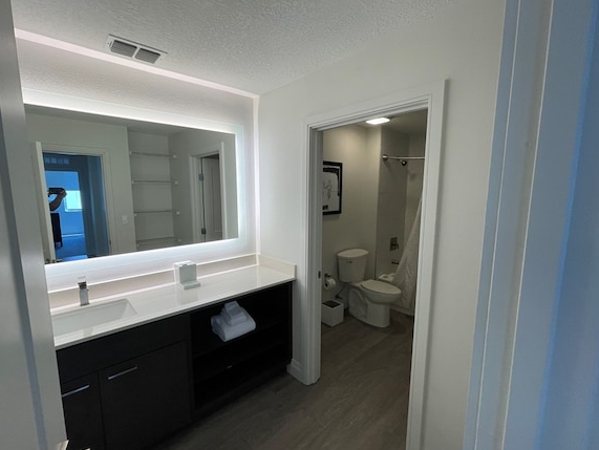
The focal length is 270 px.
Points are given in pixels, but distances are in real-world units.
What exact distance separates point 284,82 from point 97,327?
199cm

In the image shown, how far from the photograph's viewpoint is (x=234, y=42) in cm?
148

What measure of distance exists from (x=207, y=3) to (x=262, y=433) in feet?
7.91

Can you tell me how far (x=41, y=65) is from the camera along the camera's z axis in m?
1.44

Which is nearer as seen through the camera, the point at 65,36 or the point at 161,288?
the point at 65,36

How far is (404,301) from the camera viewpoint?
345 centimetres

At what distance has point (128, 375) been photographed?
1.42 meters

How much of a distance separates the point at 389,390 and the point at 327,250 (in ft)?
5.01

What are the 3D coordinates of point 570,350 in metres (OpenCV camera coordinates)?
(0.35, 0.17, 0.37)

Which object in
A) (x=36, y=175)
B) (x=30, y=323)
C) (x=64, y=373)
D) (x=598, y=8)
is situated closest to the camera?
(x=598, y=8)

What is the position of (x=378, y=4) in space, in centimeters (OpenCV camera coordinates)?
(35, -99, 121)

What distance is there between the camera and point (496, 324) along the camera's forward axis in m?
0.43

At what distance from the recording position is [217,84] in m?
2.09

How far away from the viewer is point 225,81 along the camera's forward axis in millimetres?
1999

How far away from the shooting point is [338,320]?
10.6 ft

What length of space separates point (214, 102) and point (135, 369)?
195cm

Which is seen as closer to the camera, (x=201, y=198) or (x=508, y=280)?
(x=508, y=280)

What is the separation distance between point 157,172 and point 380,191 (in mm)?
2653

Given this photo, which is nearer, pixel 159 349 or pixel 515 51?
pixel 515 51

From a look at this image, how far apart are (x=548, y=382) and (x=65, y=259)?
2194 millimetres

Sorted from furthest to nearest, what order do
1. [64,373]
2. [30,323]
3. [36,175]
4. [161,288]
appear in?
[161,288] → [36,175] → [64,373] → [30,323]

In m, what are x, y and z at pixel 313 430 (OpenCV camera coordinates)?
(0.09, 1.36, 1.78)

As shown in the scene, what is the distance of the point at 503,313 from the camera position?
16.7 inches
